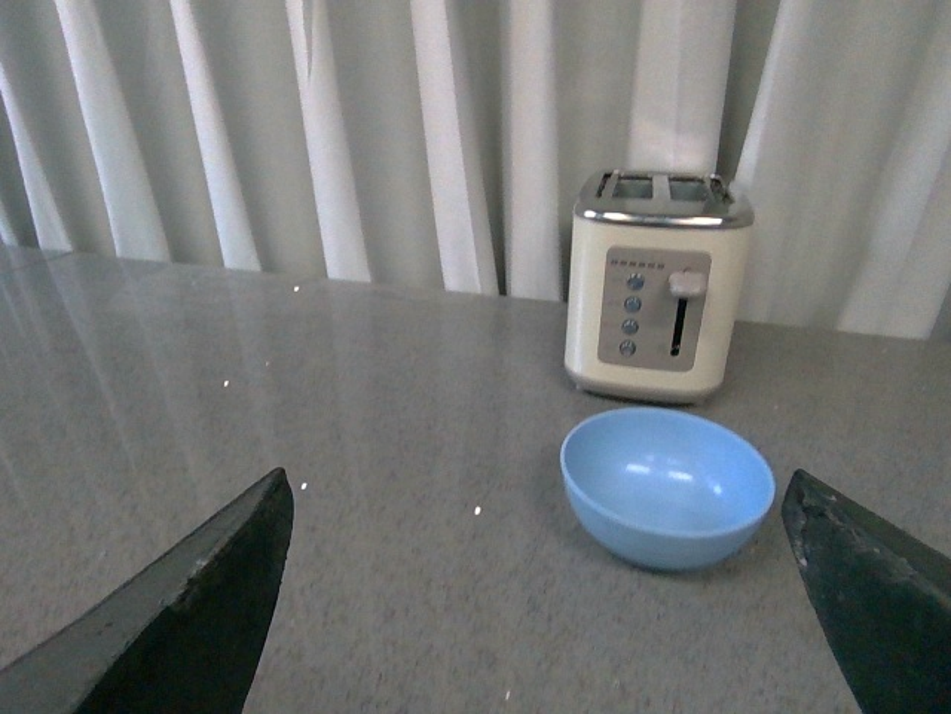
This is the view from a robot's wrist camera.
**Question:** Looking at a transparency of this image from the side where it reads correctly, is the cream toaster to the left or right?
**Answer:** right

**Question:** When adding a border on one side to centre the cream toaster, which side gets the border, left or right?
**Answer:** right

